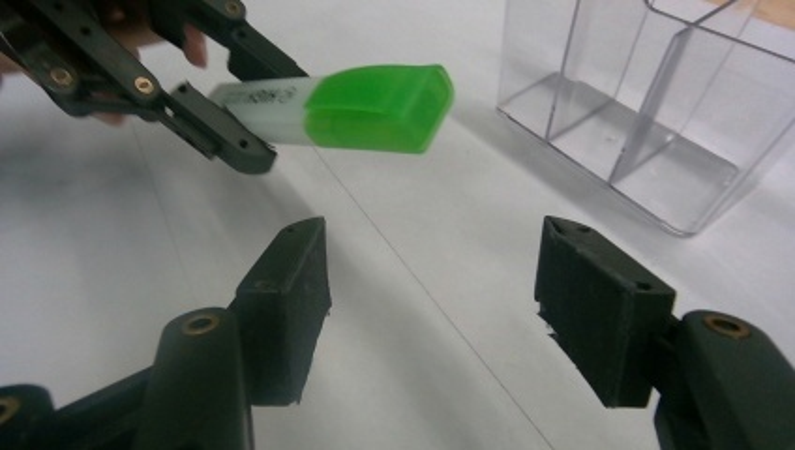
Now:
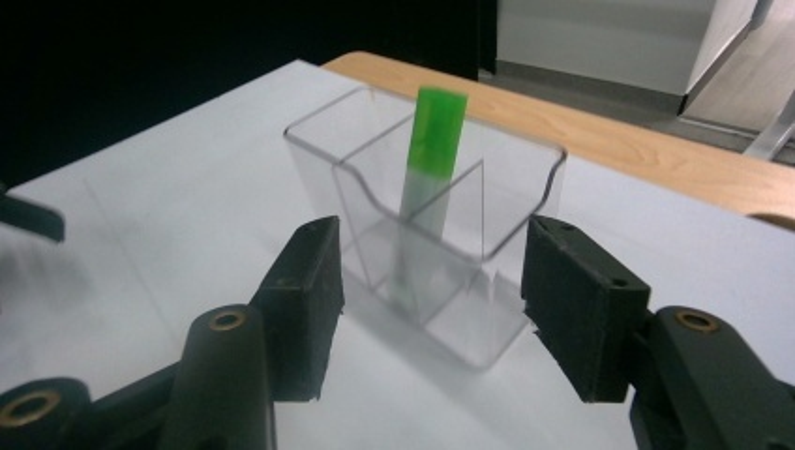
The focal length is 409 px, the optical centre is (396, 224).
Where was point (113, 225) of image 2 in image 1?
hidden
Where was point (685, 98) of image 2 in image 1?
out of view
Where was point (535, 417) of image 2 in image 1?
[755, 291]
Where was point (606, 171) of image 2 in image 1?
out of view
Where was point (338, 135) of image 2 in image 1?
out of view
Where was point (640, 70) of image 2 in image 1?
out of view
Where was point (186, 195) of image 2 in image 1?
[318, 27]
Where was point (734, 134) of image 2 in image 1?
out of view
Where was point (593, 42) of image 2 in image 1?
out of view
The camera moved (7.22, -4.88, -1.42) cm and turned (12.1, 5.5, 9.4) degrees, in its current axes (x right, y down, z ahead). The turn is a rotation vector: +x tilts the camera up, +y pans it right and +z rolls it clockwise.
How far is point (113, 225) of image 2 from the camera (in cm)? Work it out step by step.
Same point in image 1: hidden, so can't triangulate
Depth ≈ 34.7 cm
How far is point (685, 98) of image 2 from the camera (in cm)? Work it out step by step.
Same point in image 1: out of view, so can't triangulate
Depth ≈ 130.9 cm
